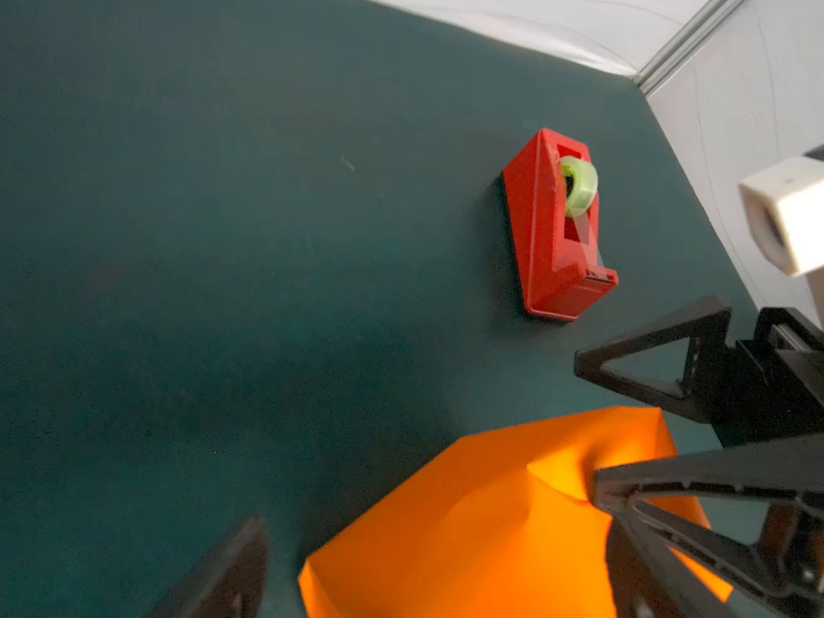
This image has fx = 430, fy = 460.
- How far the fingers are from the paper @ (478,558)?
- 57 mm.
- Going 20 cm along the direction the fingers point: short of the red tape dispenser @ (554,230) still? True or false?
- True.
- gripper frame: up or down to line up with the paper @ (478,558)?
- Down.
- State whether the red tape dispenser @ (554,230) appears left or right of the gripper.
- Right.
